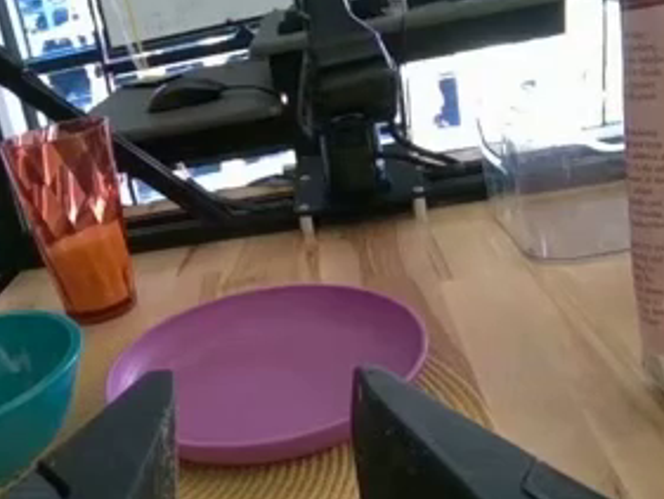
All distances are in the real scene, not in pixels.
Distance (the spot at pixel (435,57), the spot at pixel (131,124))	43.2 cm.
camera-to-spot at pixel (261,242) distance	74.8 cm.
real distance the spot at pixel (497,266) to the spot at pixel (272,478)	29.8 cm.
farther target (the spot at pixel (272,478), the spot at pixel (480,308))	The spot at pixel (480,308).
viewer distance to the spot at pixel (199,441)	42.2 cm.
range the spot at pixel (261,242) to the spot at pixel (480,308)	26.1 cm.
